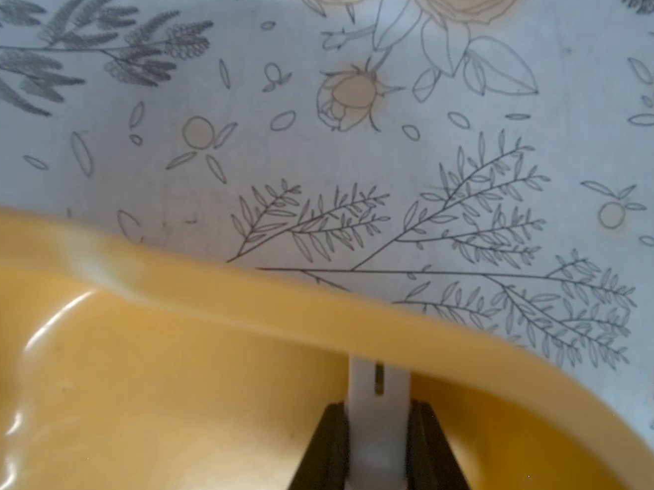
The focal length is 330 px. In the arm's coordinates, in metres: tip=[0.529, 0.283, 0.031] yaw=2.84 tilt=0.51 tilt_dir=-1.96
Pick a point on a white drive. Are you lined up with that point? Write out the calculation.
White drive: at (377, 382)
Where the gripper would land: (379, 421)
Gap right in the image ≈ -0.001 m
Gap up in the image ≈ 0.014 m
Image right, in the arm's axes = (cos(yaw), sin(yaw)) = (cos(2.84), sin(2.84)) = (-0.955, 0.297)
Image up, in the arm's axes = (-sin(yaw), cos(yaw)) = (-0.297, -0.955)
Move = gap right · image right + gap up · image up = -0.001 · (-0.955, 0.297) + 0.014 · (-0.297, -0.955) = (-0.003, -0.014) m
Target = tip + move = (0.529, 0.283) + (-0.003, -0.014) = (0.526, 0.269) m
Distance to move = √((-0.003)² + (-0.014)²) = 0.014 m
Lined up (within 0.02 m)? 0.014 < 0.02, so yes
